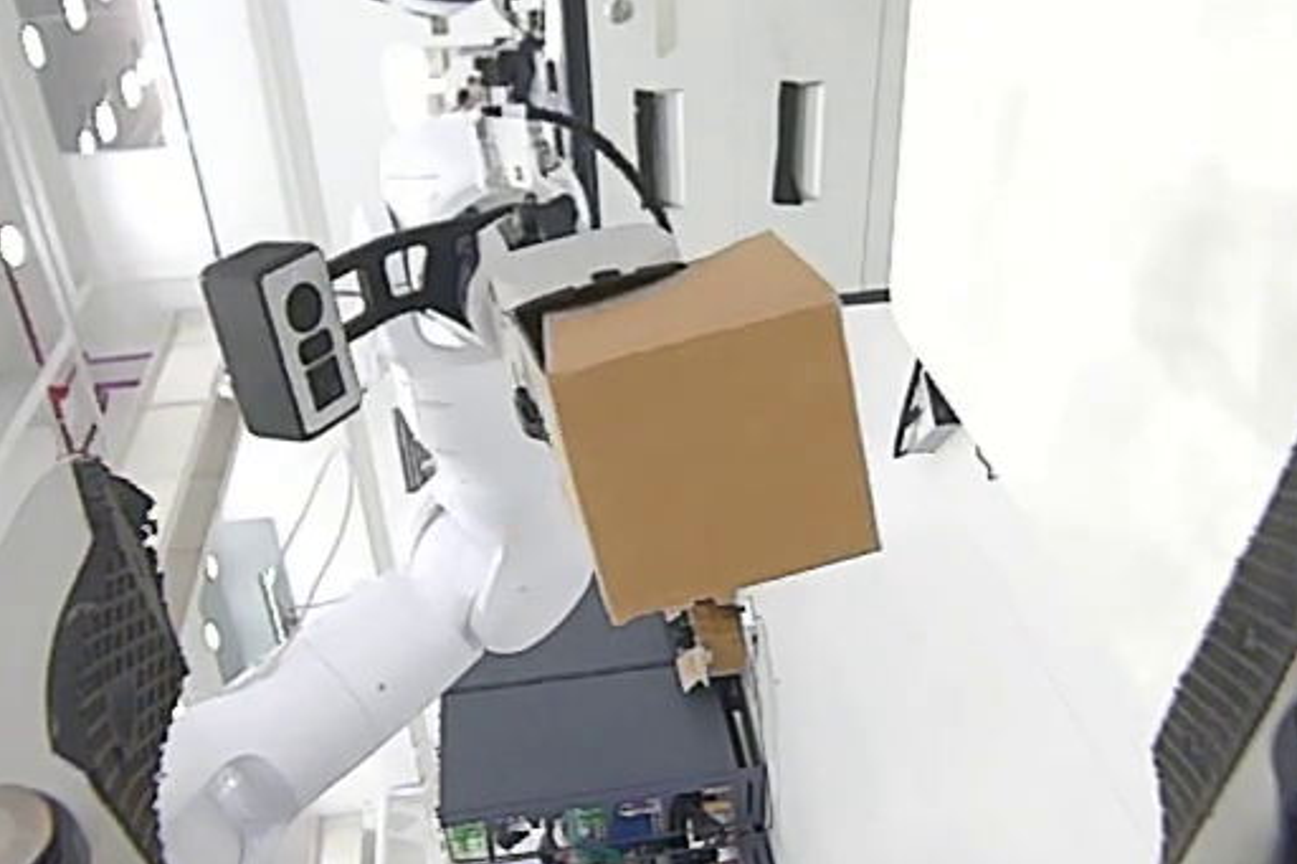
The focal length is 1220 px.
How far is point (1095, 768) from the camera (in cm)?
242.3
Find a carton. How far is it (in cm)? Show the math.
Pixel: (718, 424)
Opposite edges: (568, 473), (855, 380)
Apparent size = sqrt((855 - 568)^2 + (473 - 380)^2) = 302 px
Physical size ≈ 8.3 cm
Depth = focal length * physical size / apparent size = 1220 * 8.3 / 302 = 33.5 cm
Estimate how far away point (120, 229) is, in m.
6.930
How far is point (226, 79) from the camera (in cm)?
667.7
